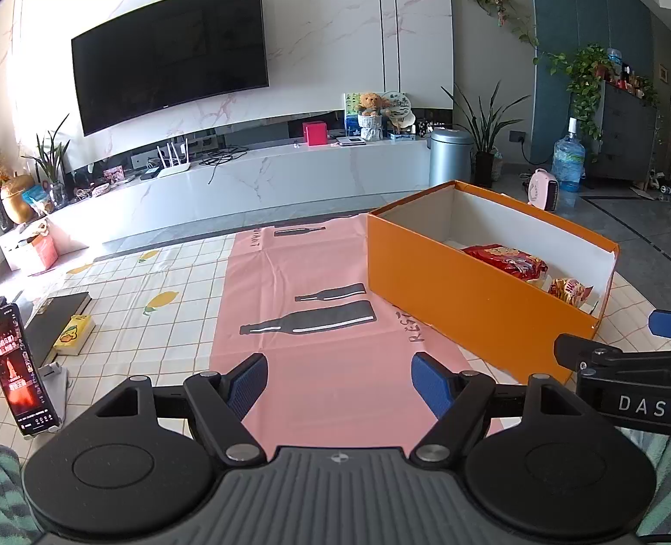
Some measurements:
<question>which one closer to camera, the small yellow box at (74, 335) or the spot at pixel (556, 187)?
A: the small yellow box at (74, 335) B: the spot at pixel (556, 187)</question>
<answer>A: the small yellow box at (74, 335)</answer>
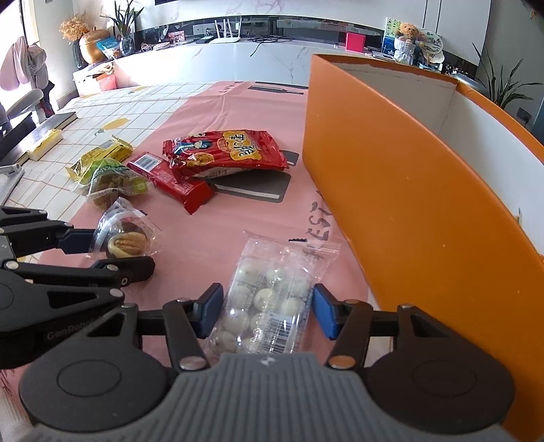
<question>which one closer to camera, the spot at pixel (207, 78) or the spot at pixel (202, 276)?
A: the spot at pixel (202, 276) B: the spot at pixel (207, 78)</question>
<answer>A: the spot at pixel (202, 276)</answer>
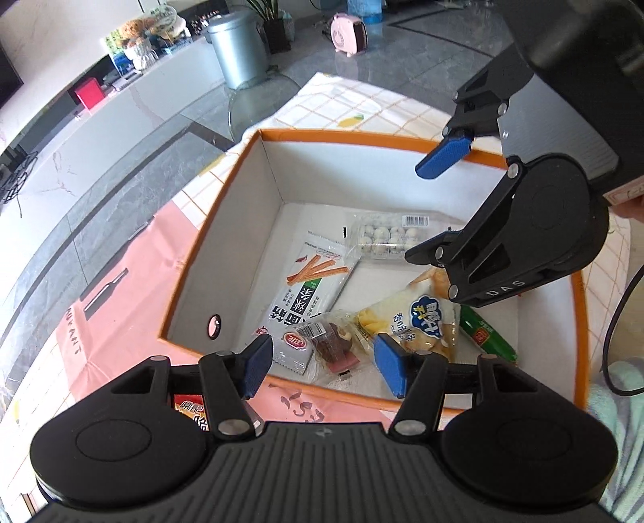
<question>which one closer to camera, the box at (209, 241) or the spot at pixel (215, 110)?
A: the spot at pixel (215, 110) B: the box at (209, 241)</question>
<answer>B: the box at (209, 241)</answer>
